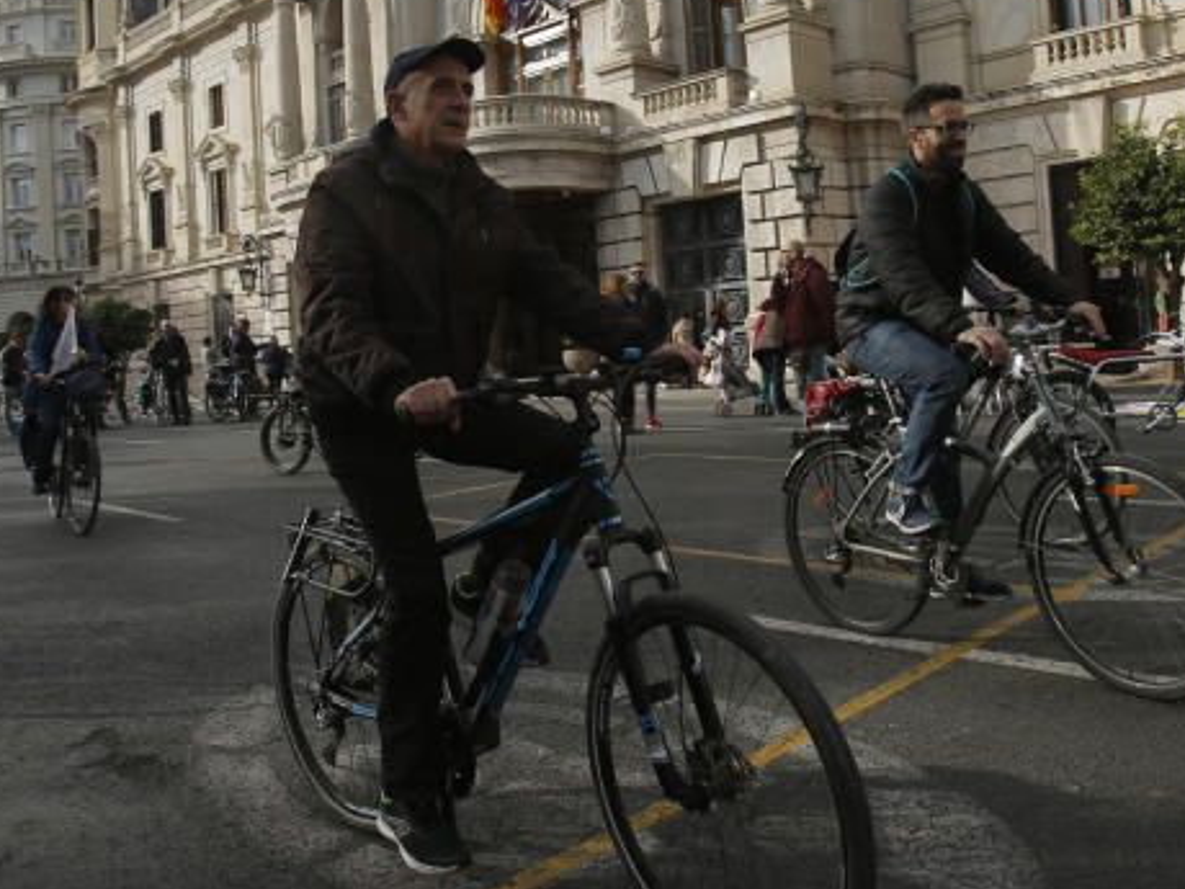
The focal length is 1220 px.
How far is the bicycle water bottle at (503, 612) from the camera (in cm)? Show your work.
Opposite edges: (511, 560), (484, 659)
True span ≈ 24.8 cm
Apparent span = sqrt((511 - 484)^2 + (659 - 560)^2) = 103 px
Depth = focal length * true span / apparent span = 1220 * 24.8 / 103 = 293.7 cm
